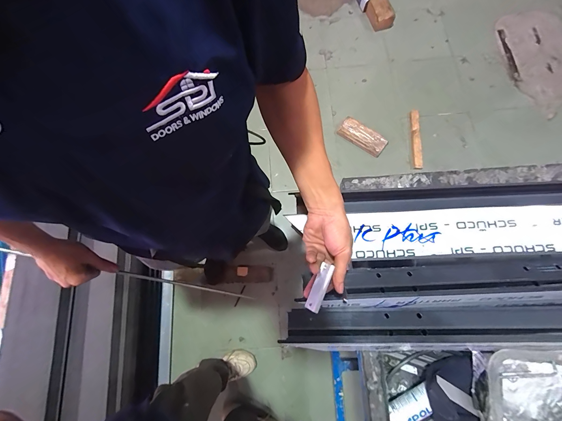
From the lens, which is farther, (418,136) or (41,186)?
(418,136)

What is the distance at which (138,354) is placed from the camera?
111.9 centimetres

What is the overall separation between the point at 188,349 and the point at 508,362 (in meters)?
1.317

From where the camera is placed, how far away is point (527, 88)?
1.554 meters

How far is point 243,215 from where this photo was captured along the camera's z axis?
503 mm

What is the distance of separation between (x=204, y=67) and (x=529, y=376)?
31.24 inches

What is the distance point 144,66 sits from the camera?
0.162 metres

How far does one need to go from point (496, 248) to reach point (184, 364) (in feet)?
4.635

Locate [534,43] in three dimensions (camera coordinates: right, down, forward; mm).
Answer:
(1614, -1065, 1601)

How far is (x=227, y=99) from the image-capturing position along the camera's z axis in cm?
22.0

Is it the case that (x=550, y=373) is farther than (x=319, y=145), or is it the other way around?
(x=550, y=373)

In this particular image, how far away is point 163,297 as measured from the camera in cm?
131.8

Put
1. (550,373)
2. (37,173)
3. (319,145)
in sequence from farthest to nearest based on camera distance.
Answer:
(550,373) → (319,145) → (37,173)

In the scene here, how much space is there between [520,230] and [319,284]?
422mm

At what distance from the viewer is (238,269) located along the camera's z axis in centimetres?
136.6

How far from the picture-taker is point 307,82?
362 mm

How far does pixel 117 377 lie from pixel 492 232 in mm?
1283

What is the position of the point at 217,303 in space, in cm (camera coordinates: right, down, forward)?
(-33.4, 49.5, 135.9)

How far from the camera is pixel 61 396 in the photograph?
959 millimetres

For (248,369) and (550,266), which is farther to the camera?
(248,369)

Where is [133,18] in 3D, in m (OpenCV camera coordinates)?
(-0.084, -0.110, 0.145)

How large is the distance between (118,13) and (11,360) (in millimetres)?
1629

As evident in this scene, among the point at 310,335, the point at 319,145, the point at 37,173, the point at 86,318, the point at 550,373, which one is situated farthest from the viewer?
the point at 86,318
